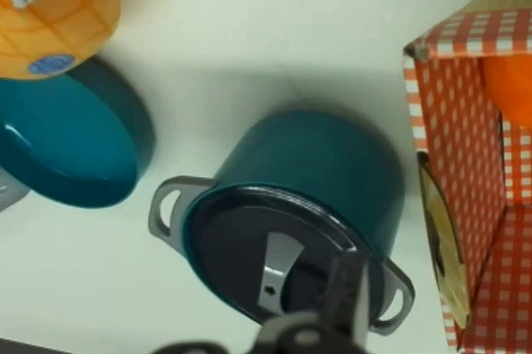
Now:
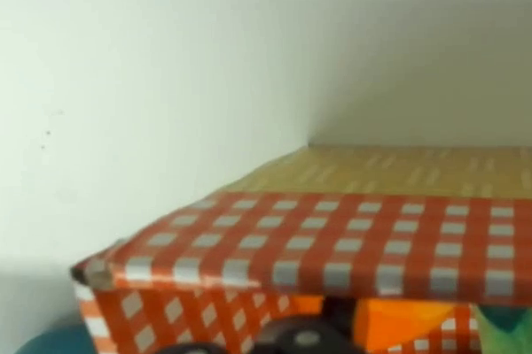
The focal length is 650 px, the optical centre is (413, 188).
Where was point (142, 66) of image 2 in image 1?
out of view
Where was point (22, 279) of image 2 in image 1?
[252, 74]
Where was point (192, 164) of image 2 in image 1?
out of view
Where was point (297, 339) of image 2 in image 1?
on the gripper
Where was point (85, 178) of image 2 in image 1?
out of view
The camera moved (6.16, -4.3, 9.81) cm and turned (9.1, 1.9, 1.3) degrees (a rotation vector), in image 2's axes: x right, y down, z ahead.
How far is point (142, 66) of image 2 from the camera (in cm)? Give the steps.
Match in image 1: out of view, so can't triangulate
Estimated depth: about 22.1 cm
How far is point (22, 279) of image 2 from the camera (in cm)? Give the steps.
Match in image 1: (252, 74)
Lens distortion: small
With the camera's turn undone = (252, 74) rotated by (-9.1, -1.9, -1.3) degrees = (230, 182)
Disparity in x = 230 - 22 = 208 px
Pixels from centre = 230 - 413 = -183 px
Depth = (focal length * move right - pixels from centre * move ahead) / disparity = (650 * 6.16 - (-183) * 9.81) / 208 = (4004 - (-1795.23)) / 208 = 5799.23 / 208 = 27.9 cm
